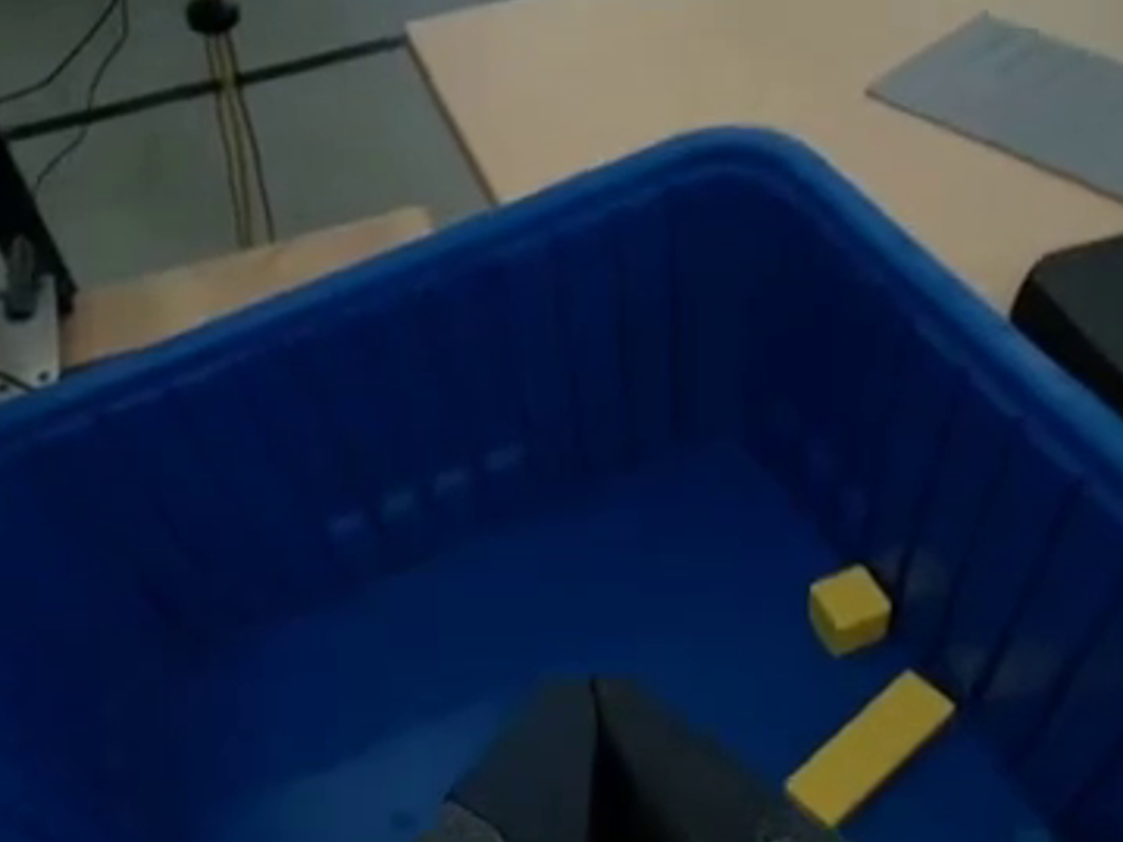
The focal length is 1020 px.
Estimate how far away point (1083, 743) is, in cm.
41.0
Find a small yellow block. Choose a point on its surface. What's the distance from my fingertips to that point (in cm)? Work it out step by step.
Where the fingertips would meet: at (594, 718), depth ≈ 10.9 cm
Small yellow block: at (846, 599), depth ≈ 52.3 cm
Ahead = object depth - fingertip depth = 52.3 - 10.9 = 41.4 cm
Right of the fingertips ≈ 17.1 cm
Down from the fingertips ≈ 1.0 cm
Straight-line distance = √(ahead² + right² + down²) = √(41.4² + 17.1² + 1.0²) = 44.8 cm
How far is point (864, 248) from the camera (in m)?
0.439
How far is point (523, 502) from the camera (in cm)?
60.4
